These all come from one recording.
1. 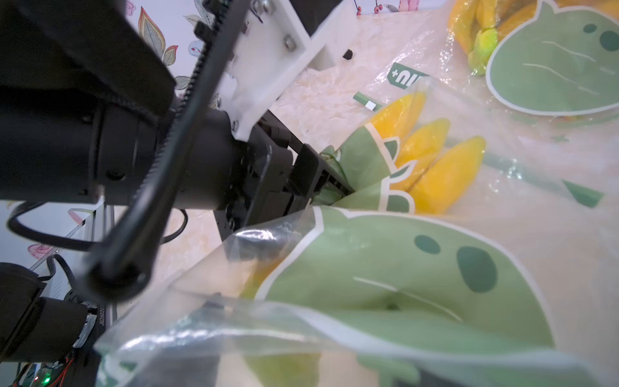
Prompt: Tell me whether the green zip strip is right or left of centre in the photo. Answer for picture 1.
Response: Right

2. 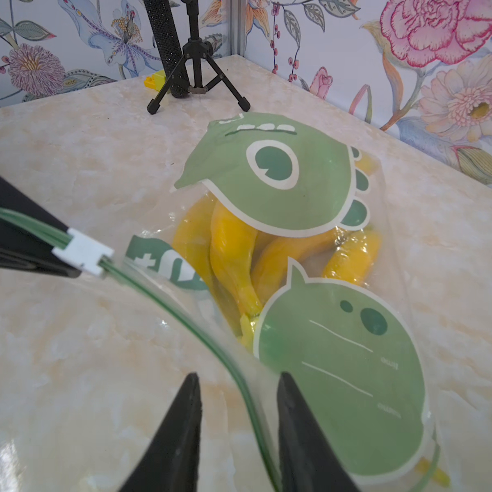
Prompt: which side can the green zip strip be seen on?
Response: Left

